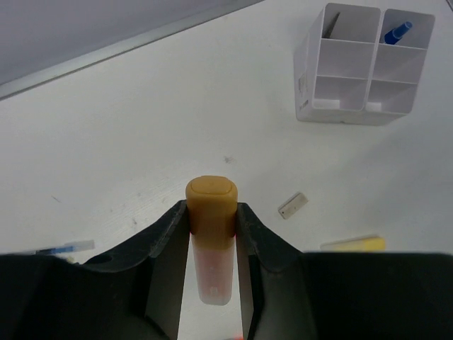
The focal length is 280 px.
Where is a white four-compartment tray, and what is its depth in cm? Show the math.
Pixel: (354, 113)
Endpoints: (293, 59), (422, 71)
Size in the image = sqrt((422 - 293)^2 + (71 - 59)^2) = 130 px
Actual size ≈ 22.0 cm
Depth = focal length * actual size / size in the image = 280 * 22.0 / 130 = 47.4 cm
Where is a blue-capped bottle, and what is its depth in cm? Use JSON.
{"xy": [396, 32], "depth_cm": 44.5}
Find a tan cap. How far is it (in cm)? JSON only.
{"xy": [211, 202], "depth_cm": 12.2}
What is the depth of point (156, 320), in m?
0.073
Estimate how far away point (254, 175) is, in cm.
50.0
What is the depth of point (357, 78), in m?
0.452
